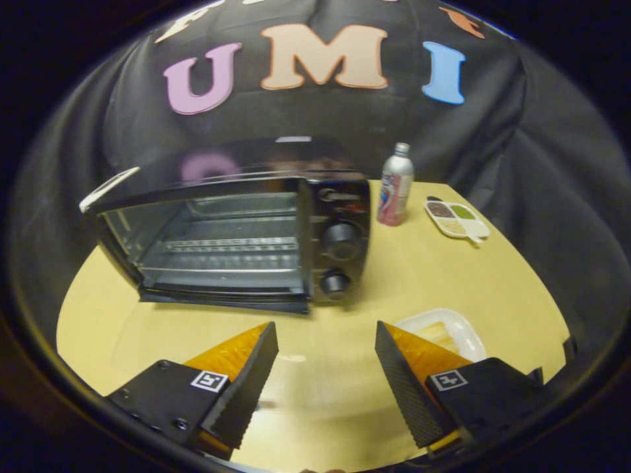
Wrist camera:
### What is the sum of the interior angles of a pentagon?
540 degrees

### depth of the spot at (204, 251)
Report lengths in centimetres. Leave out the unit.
32.0

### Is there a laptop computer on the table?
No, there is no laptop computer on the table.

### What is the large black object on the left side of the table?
A toaster oven

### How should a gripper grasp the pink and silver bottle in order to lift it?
Gently around its sides, keeping it upright

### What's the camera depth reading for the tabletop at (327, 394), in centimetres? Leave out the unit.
17.1

